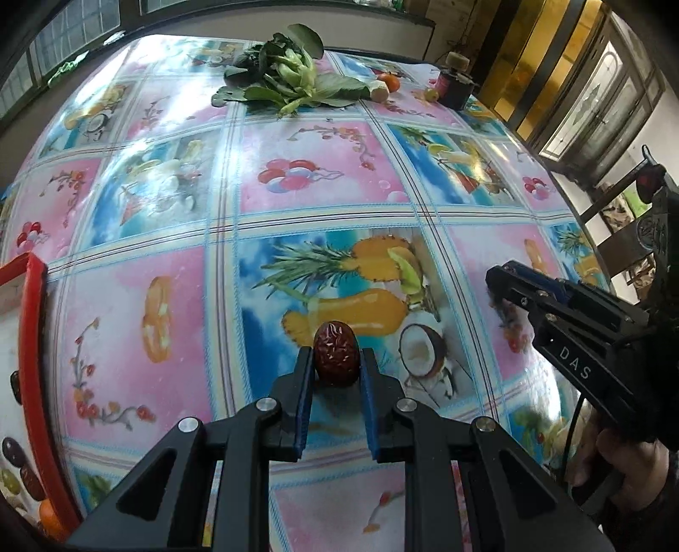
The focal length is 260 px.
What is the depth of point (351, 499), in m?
0.10
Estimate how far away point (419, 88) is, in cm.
32.5
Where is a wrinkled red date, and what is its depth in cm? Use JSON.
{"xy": [335, 345], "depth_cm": 11.4}
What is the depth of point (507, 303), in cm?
16.7
